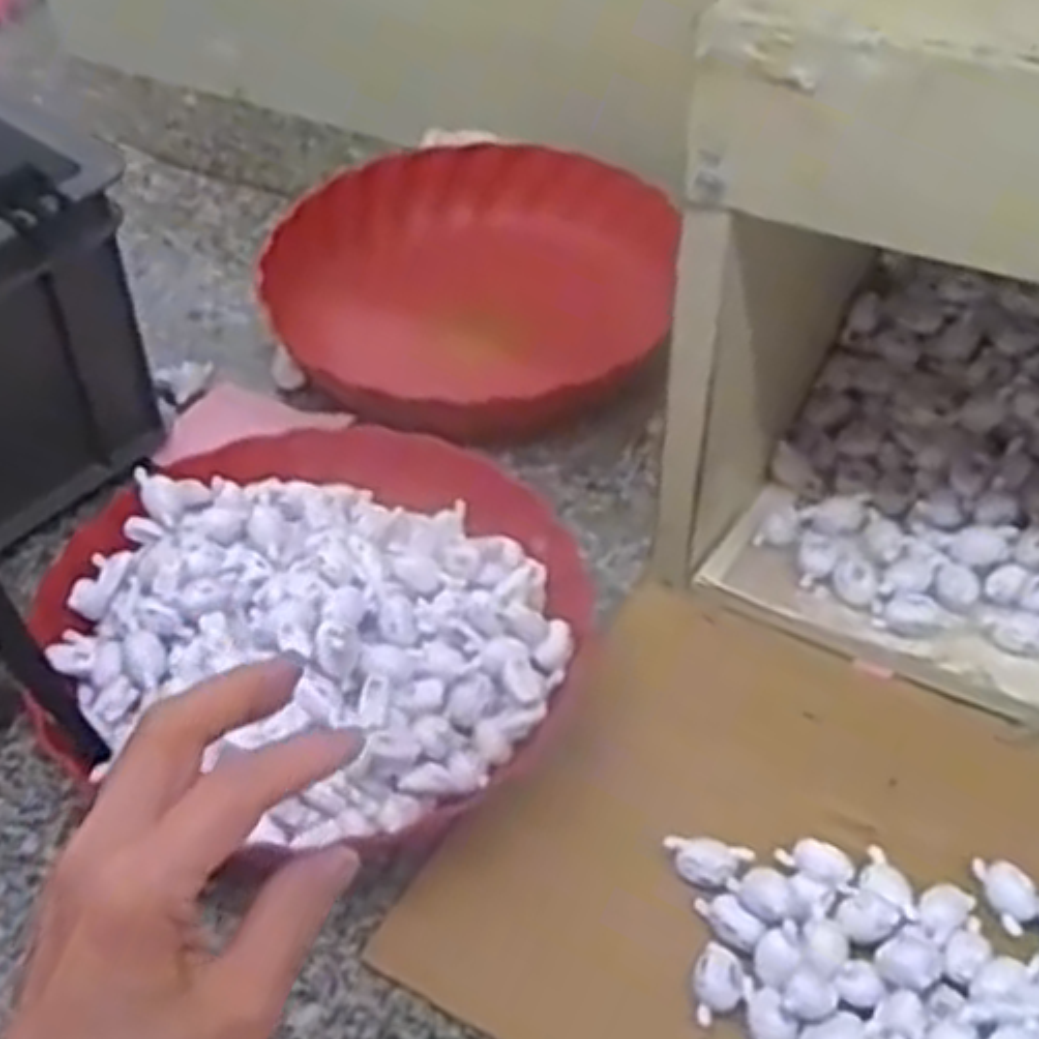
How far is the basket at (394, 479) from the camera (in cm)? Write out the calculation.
Endpoints: (30, 630), (595, 630)
Real span: about 25.7 cm
Span in pixels = 595 - 30 = 565 px
Focal length: about 1440 px
Depth = focal length * real span / span in pixels = 1440 * 25.7 / 565 = 65.5 cm
